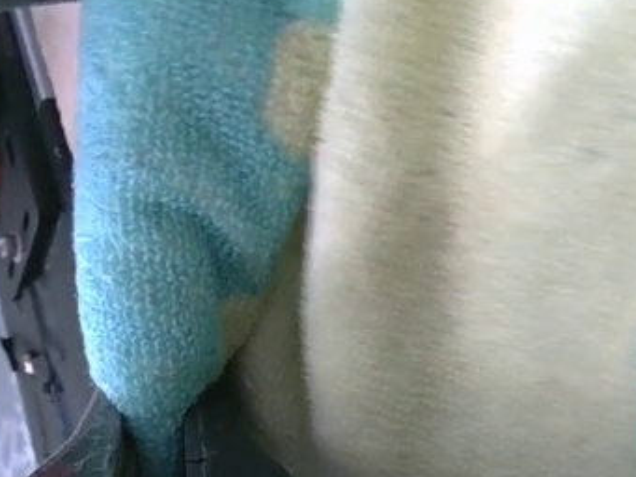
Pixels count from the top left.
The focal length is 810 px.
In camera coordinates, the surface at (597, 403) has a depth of 3.9 inches.
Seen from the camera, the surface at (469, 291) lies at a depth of 4.4 inches.
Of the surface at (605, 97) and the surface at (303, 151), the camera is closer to the surface at (605, 97).
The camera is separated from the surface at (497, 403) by 4.3 inches.
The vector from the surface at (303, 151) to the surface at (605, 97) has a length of 1.7 inches.
